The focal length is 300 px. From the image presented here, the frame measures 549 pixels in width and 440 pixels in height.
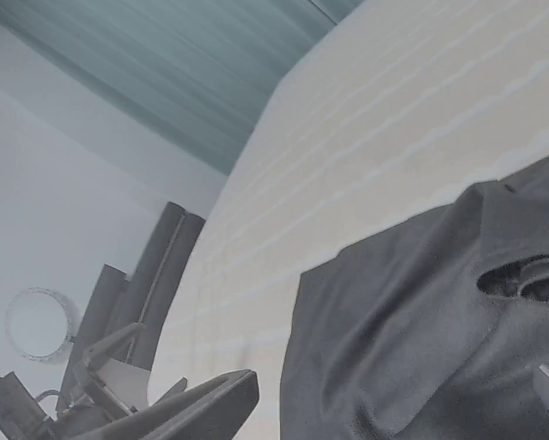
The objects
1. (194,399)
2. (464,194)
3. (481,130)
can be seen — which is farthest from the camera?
(481,130)

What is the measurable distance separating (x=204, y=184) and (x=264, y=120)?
1.581 metres

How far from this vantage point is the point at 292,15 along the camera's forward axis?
146.8 centimetres

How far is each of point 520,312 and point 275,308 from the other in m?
0.280

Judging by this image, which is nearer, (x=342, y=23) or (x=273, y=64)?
(x=342, y=23)

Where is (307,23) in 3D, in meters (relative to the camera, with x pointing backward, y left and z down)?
(-1.474, -0.107, -1.037)

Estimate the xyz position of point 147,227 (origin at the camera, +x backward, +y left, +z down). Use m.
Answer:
(-2.405, 0.980, 0.055)

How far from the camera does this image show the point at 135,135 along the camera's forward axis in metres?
2.446

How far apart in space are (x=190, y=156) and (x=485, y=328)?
2721 millimetres

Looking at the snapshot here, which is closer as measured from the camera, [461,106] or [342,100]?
[461,106]

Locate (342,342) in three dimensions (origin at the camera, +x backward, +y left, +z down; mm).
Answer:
(-203, -44, 86)

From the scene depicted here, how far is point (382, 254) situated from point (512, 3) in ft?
1.092

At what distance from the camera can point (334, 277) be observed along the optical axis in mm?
252

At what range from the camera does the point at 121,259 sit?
2.256 meters

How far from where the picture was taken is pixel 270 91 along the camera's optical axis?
1932 millimetres

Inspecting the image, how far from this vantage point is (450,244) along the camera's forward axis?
0.158m

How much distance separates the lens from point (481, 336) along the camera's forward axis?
0.385ft

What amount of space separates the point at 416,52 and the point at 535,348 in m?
0.414

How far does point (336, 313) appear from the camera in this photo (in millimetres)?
230

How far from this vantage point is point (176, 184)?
2524 mm

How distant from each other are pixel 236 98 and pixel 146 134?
2.955 feet

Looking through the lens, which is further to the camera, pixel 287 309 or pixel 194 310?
pixel 194 310

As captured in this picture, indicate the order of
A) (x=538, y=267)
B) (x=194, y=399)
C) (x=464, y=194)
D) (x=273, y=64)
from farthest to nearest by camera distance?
(x=273, y=64) → (x=464, y=194) → (x=538, y=267) → (x=194, y=399)
